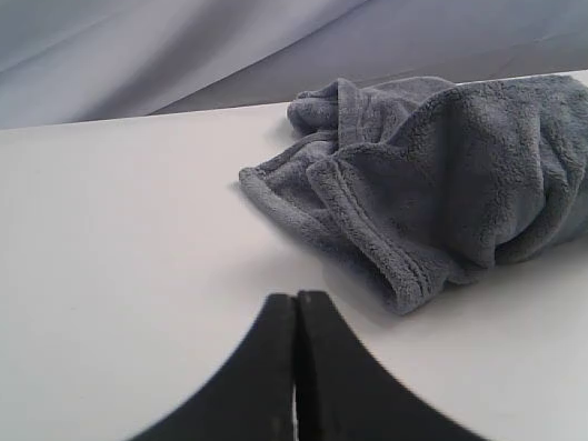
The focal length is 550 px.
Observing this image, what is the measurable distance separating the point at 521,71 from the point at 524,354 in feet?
3.08

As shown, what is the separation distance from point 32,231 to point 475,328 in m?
0.39

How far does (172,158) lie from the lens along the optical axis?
1.936 feet

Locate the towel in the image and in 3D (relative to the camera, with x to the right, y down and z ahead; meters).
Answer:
(460, 178), at (0.107, -0.027, 0.352)

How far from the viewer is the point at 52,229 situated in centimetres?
50.3

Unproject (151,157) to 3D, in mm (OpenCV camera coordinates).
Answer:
(-156, -70, 598)

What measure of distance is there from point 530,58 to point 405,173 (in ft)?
2.90

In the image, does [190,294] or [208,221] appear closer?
[190,294]

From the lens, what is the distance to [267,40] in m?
1.05

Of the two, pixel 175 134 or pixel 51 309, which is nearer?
pixel 51 309

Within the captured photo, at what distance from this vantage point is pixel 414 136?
370 millimetres

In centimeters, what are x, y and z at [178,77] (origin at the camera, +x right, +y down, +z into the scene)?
(-23.1, -28.7, 109.1)

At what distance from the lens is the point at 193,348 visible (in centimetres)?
36.2

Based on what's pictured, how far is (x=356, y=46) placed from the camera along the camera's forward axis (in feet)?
3.52

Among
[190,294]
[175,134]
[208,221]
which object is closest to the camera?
[190,294]

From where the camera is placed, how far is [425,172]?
1.201ft

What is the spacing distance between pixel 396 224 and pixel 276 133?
0.862 ft

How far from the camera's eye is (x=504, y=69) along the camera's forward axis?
43.98 inches
